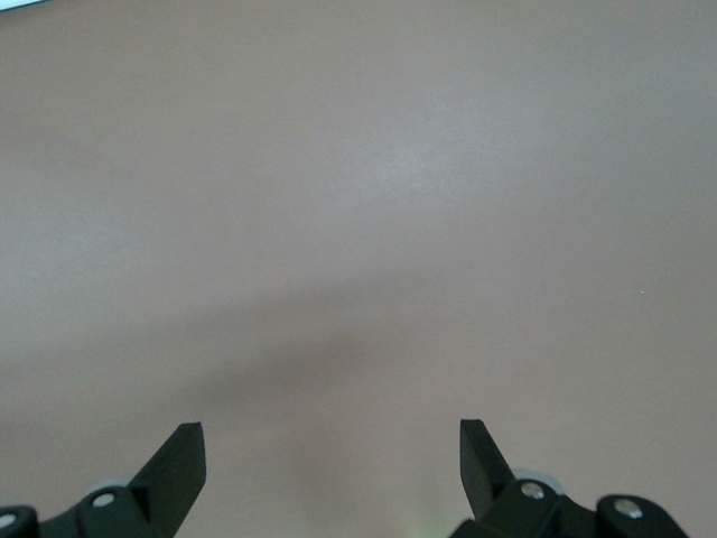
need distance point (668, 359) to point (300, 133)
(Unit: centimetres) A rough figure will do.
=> 64 centimetres
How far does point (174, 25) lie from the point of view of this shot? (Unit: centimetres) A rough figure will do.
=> 60 centimetres
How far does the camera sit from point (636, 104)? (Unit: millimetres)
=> 595 millimetres
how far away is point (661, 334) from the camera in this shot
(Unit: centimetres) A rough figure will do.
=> 64 centimetres
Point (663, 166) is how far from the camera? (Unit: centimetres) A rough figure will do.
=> 61 centimetres
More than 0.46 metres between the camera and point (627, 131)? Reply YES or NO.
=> YES
